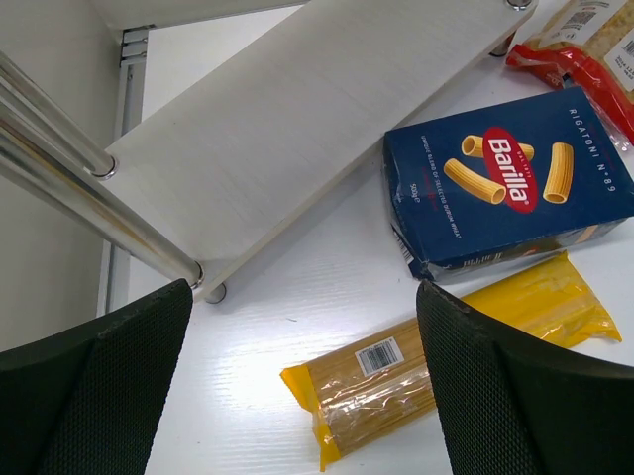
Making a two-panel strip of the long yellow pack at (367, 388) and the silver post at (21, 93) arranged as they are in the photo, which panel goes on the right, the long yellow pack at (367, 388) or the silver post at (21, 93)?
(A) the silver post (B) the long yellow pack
B
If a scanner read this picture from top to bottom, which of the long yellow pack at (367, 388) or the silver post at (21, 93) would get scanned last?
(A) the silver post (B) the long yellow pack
B
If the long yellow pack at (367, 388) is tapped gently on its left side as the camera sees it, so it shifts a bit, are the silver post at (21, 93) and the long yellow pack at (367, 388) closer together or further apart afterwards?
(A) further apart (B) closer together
A
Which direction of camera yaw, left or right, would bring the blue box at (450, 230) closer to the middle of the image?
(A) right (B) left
A
